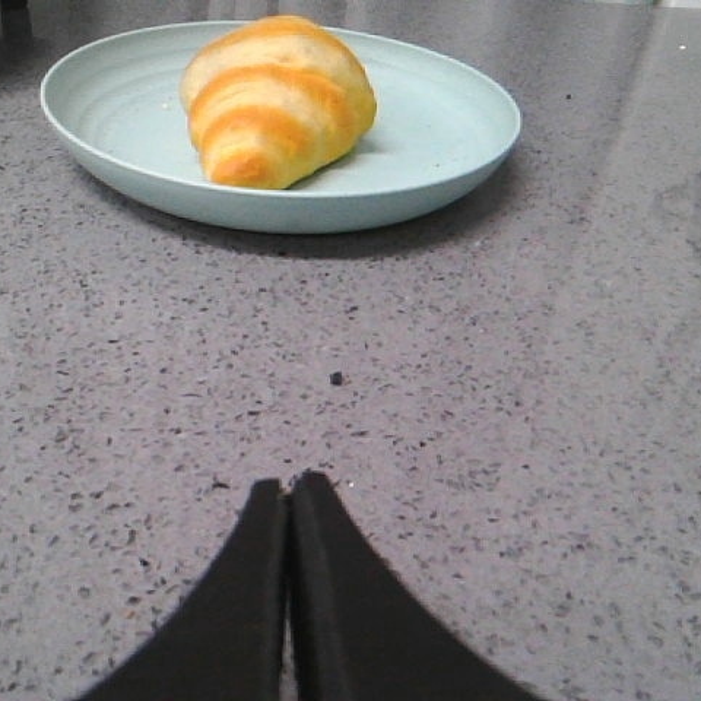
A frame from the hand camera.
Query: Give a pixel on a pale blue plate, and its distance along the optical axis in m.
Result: (437, 146), 0.328 metres
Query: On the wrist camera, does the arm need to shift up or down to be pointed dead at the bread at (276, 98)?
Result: up
